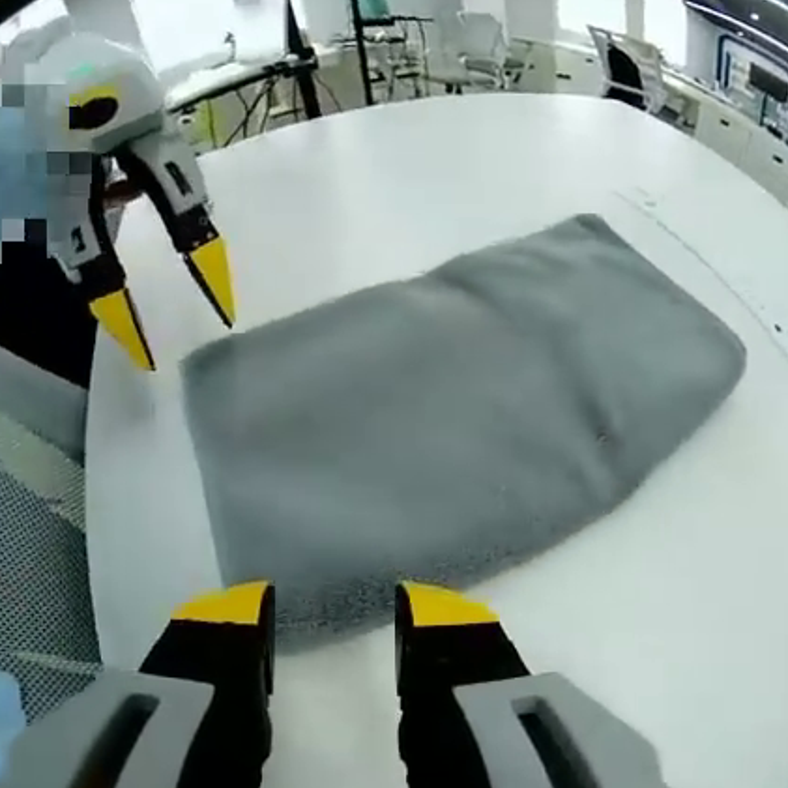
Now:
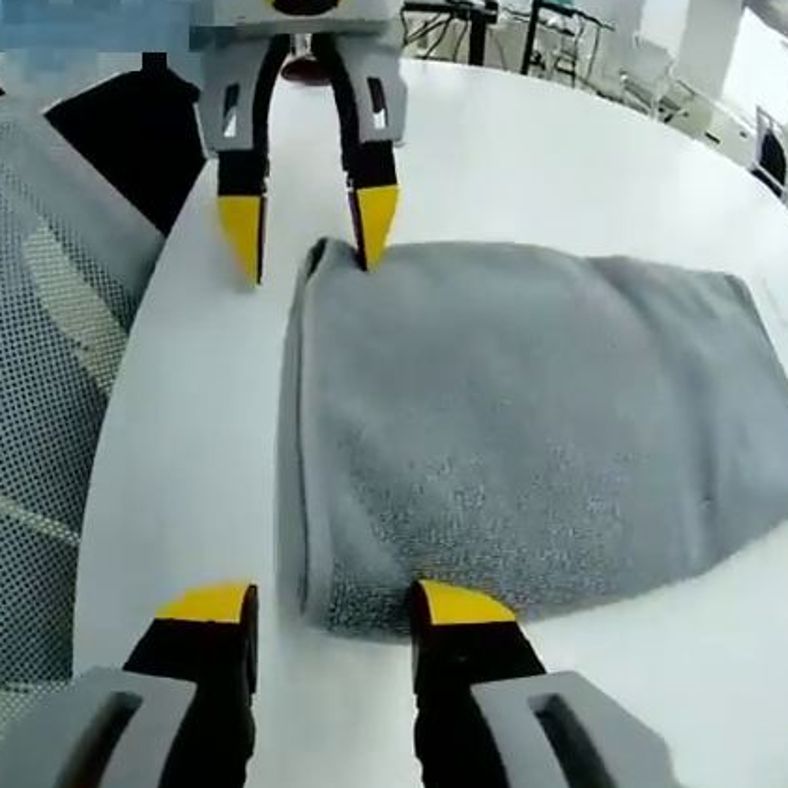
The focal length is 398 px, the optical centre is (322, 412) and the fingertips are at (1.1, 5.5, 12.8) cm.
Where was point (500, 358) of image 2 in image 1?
[362, 401]
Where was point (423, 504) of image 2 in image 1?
[327, 541]
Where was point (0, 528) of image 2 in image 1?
[33, 673]
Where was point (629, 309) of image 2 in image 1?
[476, 302]
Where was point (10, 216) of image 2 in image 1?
out of view
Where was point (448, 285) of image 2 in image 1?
[305, 353]
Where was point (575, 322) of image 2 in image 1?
[424, 339]
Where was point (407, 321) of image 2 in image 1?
[277, 399]
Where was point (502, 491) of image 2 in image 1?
[394, 507]
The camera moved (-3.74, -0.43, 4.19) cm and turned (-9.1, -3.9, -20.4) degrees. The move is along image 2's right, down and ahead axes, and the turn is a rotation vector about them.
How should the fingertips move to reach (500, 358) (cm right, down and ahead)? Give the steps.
Same point in image 1: (362, 401)
Lens distortion: too large to triangulate
Depth by eye ≈ 16.5 cm
Right of the camera ≈ 8.0 cm
Down from the camera ≈ -2.4 cm
From the fingertips = (right, down, depth) - fingertips = (8.0, -2.4, 16.5) - (1.1, 5.5, 12.8) = (6.9, -7.9, 3.7) cm
Would the fingertips close on that exact spot? no
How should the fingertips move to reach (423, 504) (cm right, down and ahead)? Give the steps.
Same point in image 1: (327, 541)
Lens distortion: small
With the camera's turn undone = (327, 541) rotated by (9.1, 3.9, 20.4) degrees = (320, 474)
Disparity in x = 320 - 423 = -103 px
Pixels from centre = 320 - 322 = -2 px
Depth = (focal length × move right - pixels from centre × move ahead) / disparity = (398 × (-3.74) - (-2) × 4.19) / (-103) = (-1488.52 - (-8.38)) / (-103) = -1480.14 / (-103) = 14.4 cm
Right of the camera ≈ 3.8 cm
Down from the camera ≈ 3.5 cm
From the fingertips = (right, down, depth) - fingertips = (3.8, 3.5, 14.4) - (1.1, 5.5, 12.8) = (2.7, -2.0, 1.6) cm
Would the fingertips close on that exact spot? no
